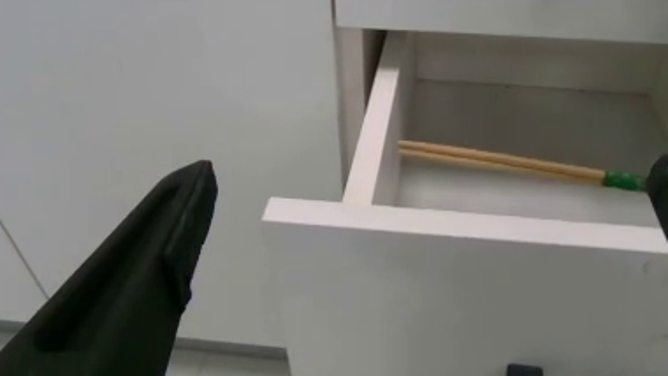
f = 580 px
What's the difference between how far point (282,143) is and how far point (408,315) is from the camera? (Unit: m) 0.199 m.
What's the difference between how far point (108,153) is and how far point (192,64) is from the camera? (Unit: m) 0.072 m.
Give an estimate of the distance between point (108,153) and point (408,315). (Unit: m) 0.356 m.
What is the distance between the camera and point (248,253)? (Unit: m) 0.592 m.
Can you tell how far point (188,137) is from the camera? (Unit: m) 0.517 m.
